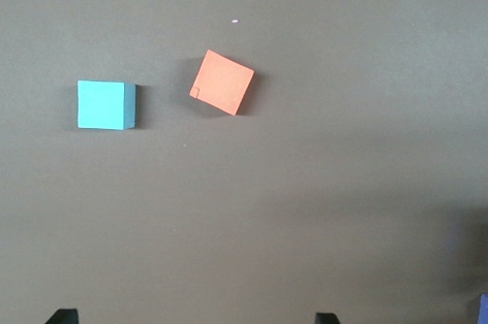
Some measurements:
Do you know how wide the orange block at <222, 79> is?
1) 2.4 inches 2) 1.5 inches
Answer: 1
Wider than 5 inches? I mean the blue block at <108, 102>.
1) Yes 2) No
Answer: 2
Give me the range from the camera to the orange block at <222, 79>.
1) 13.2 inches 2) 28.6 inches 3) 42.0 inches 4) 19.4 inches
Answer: 4
